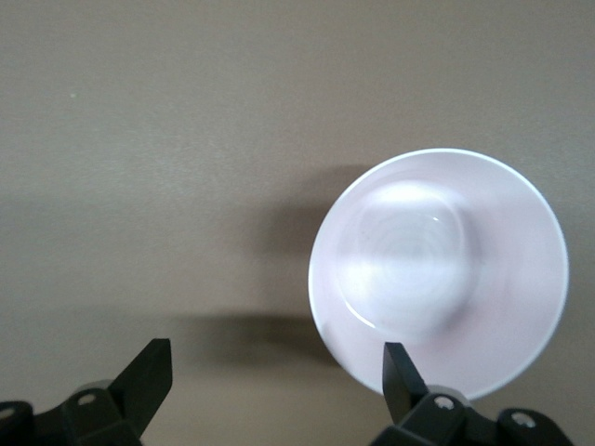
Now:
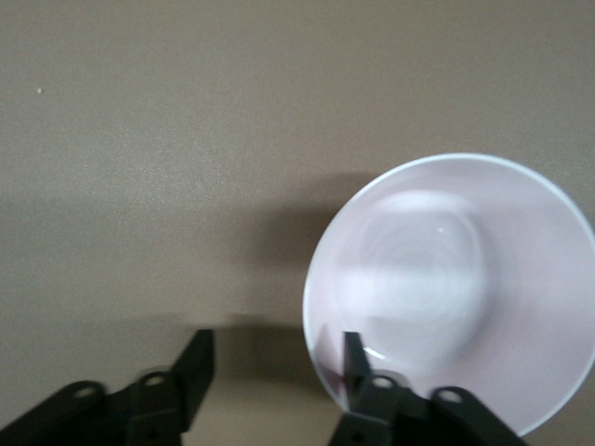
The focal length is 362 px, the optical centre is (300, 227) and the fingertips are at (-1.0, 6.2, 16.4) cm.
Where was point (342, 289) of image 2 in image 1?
[342, 270]
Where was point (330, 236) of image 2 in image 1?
[329, 223]
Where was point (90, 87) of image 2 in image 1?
[118, 92]
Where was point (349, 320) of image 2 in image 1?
[348, 297]
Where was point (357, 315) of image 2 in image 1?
[356, 293]
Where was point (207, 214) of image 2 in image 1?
[221, 203]
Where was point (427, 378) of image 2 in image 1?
[417, 346]
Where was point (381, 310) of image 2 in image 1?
[377, 288]
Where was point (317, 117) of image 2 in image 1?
[318, 117]
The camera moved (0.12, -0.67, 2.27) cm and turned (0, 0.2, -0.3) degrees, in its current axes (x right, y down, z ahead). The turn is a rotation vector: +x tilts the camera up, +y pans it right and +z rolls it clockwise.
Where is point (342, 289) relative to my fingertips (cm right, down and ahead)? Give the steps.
Same point in image 1: (342, 270)
Lens distortion: small
Corrected for the turn = (342, 270) rotated by (0, -0.2, 0.3) degrees = (340, 270)
Disparity in y = 270 − 289 = -19 px
Pixels from centre = 270 − 227 = 43 px
Depth = (focal length × move down − pixels from centre × move ahead) ÷ disparity = (362 × (-0.67) − 43 × 2.27) ÷ (-19) = (-242.54 − 97.61) ÷ (-19) = -340.15 ÷ (-19) = 17.9 cm
Right of the camera = (x − centre x) × depth ÷ focal length = (342 − 300) × 17.9 ÷ 362 = 2.1 cm
Down from the camera = (y − centre y) × depth ÷ focal length = (289 − 227) × 17.9 ÷ 362 = 3.1 cm
Offset = (right, down, depth) − fingertips = (2.1, 3.1, 17.9) − (-1.0, 6.2, 16.4) = (3.1, -3.1, 1.5) cm
Would the fingertips close on that exact spot? no
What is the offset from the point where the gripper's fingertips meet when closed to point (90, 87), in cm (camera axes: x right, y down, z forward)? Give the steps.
Same point in image 1: (118, 92)
Lens distortion: small
Corrected for the turn = (118, 92) rotated by (0, -0.2, 0.3) degrees = (117, 91)
Disparity in x = 117 − 90 = 27 px
Pixels from centre = 117 − 300 = -183 px
Depth = (focal length × move right − pixels from centre × move ahead) ÷ disparity = (362 × 0.12 − (-183) × 2.27) ÷ 27 = (43.44 − (-415.41)) ÷ 27 = 458.85 ÷ 27 = 17.0 cm
Right of the camera = (x − centre x) × depth ÷ focal length = (90 − 300) × 17.0 ÷ 362 = -9.9 cm
Down from the camera = (y − centre y) × depth ÷ focal length = (87 − 227) × 17.0 ÷ 362 = -6.6 cm
Offset = (right, down, depth) − fingertips = (-9.9, -6.6, 17.0) − (-1.0, 6.2, 16.4) = (-8.9, -12.8, 0.6) cm
Would the fingertips close on that exact spot? no
